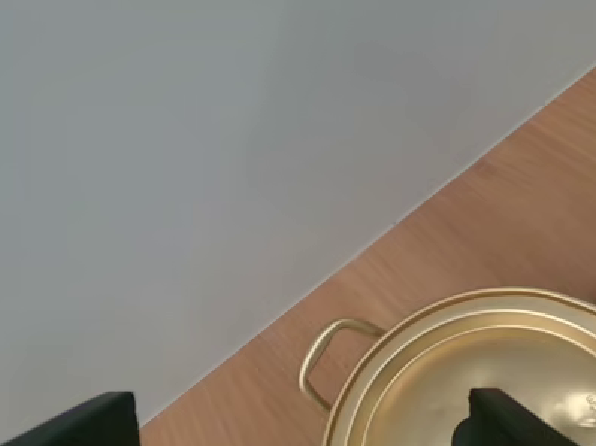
Tell me if the spot at pixel [404, 112] is beyond 90 cm from the camera. Reply YES or NO.

NO.

Could you work out the distance between the lid at pixel [534, 366] and the spot at pixel [185, 93]?

roughly 21.5 cm

is the spot at pixel [177, 284] closer than 20 cm to the camera
Reply YES or NO.

NO.

Is the lid at pixel [534, 366] more in the foreground than the spot at pixel [38, 205]? Reply YES or NO.

YES.

Please tell me the depth of the spot at pixel [51, 224] as seen from the camera.

About 31.4 cm from the camera.

Estimate how far from the lens the spot at pixel [511, 243] is.

37.5 cm, roughly.

